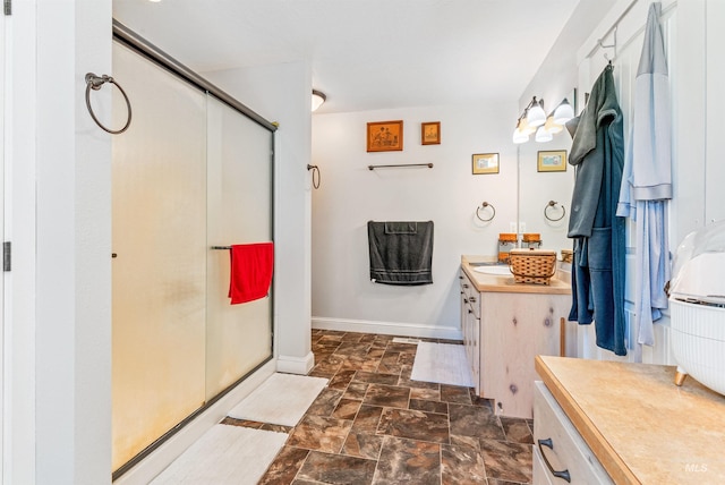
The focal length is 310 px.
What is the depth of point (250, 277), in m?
1.95
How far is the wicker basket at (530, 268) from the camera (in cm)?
181.8
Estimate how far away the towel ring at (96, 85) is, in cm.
88.9
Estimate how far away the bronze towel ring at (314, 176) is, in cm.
346.3
